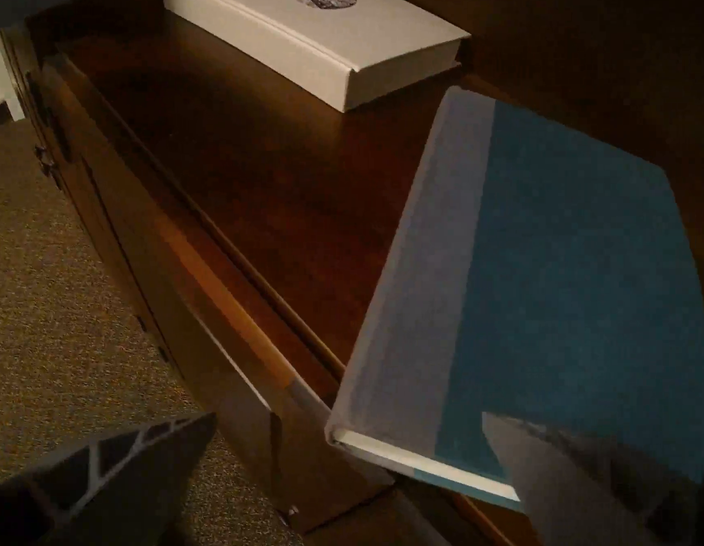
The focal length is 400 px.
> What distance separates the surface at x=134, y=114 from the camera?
24.6 cm.
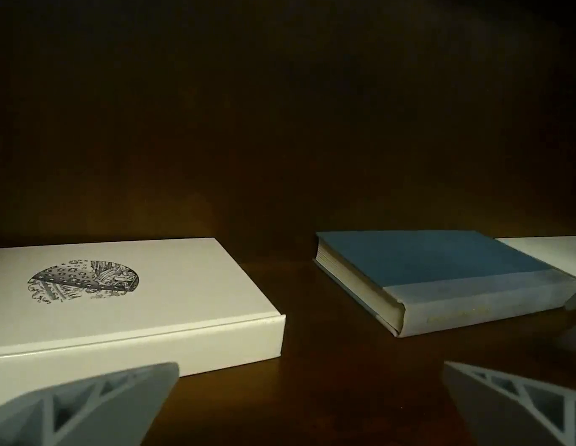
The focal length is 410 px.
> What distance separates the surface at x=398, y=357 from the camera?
28.8 cm.
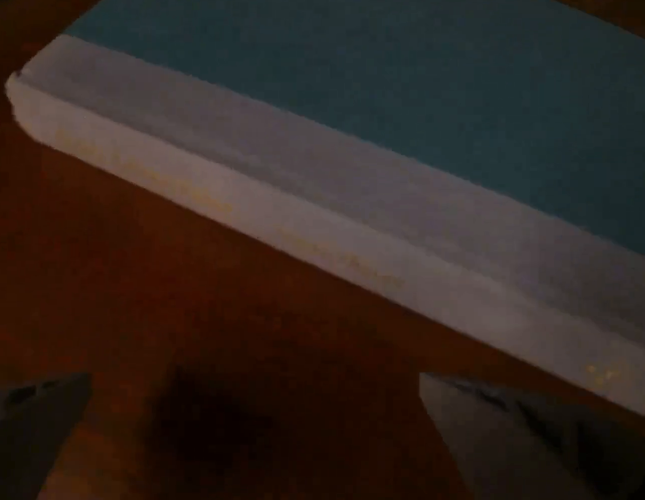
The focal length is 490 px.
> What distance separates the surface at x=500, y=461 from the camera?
8.5 cm.
